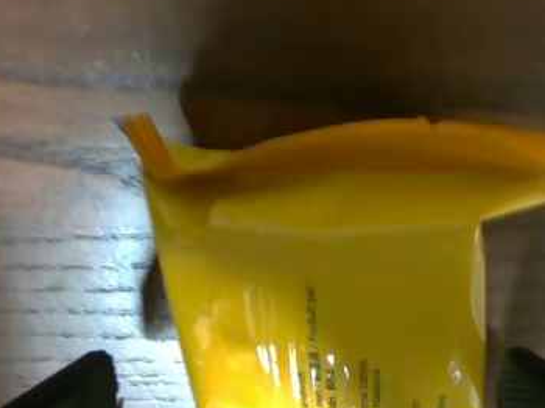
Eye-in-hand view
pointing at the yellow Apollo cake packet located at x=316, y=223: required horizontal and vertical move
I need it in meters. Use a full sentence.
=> The gripper is lined up with the yellow Apollo cake packet located at x=316, y=223 once it moves 0.00 meters to the right and 0.04 meters up.
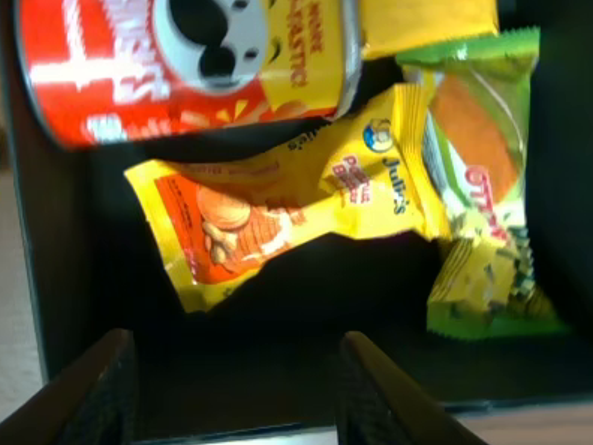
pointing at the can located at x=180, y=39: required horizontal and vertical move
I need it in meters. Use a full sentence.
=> The gripper is lined up with the can located at x=180, y=39 once it moves 0.01 meters to the left and 0.05 meters up.
